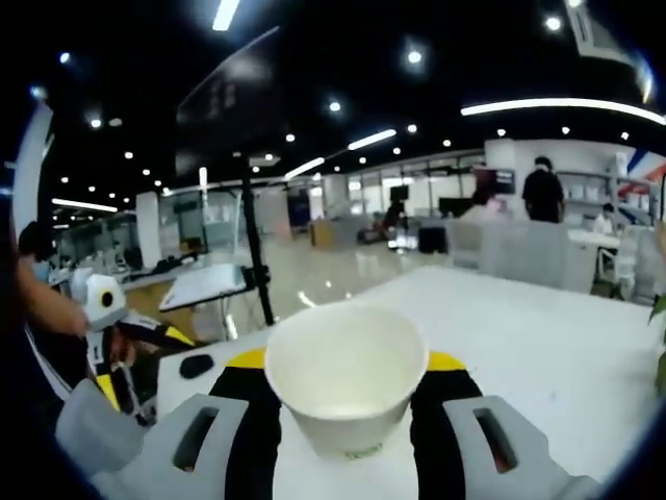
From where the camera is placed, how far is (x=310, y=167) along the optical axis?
18.545 feet

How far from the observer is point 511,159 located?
3374 mm

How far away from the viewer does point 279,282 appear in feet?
11.714

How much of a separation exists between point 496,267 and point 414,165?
547.9 cm

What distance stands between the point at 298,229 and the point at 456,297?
5.808m

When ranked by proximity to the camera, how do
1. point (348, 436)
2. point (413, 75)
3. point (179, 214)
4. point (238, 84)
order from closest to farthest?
1. point (348, 436)
2. point (238, 84)
3. point (413, 75)
4. point (179, 214)

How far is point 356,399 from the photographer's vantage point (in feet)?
0.376

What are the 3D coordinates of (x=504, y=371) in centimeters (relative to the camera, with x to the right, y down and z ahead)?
(33.0, 24.3, 31.2)

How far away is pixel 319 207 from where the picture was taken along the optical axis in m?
5.912

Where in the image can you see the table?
(540,332)

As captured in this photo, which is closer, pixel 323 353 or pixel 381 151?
pixel 323 353

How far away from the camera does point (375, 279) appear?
3.427 m

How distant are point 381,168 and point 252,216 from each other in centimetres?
561.7

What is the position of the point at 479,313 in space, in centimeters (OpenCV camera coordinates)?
(41.4, 18.3, 56.1)

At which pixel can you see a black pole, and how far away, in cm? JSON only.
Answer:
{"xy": [255, 251], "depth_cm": 69.6}

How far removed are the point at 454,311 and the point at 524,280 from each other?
45.5cm

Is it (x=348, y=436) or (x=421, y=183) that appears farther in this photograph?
(x=421, y=183)

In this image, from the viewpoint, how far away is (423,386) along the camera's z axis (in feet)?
0.237

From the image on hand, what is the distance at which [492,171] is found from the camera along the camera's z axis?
218.3 centimetres
